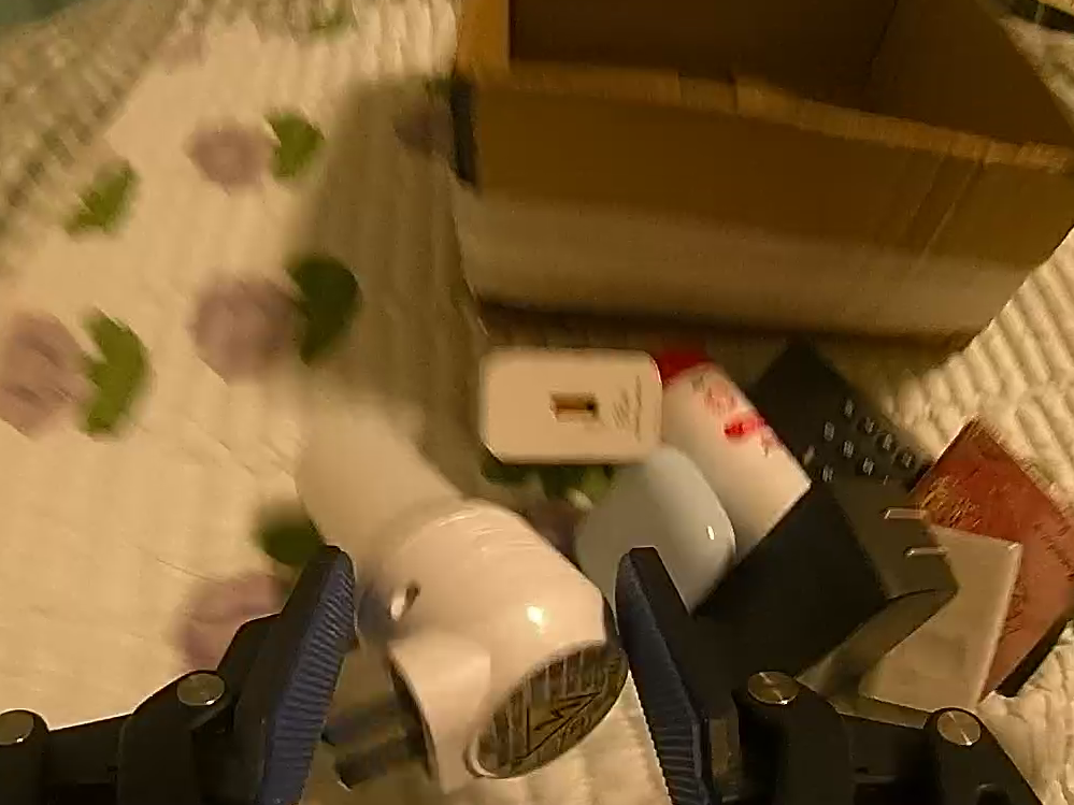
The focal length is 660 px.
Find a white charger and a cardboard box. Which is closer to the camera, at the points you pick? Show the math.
White charger: at (546, 403), depth ≈ 18.6 cm
Cardboard box: at (713, 108), depth ≈ 14.9 cm
Depths: 14.9 < 18.6
Answer: cardboard box
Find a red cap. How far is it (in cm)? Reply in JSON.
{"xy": [677, 360], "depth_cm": 21.8}
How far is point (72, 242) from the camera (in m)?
0.222
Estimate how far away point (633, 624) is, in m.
0.105
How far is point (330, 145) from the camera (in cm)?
29.5
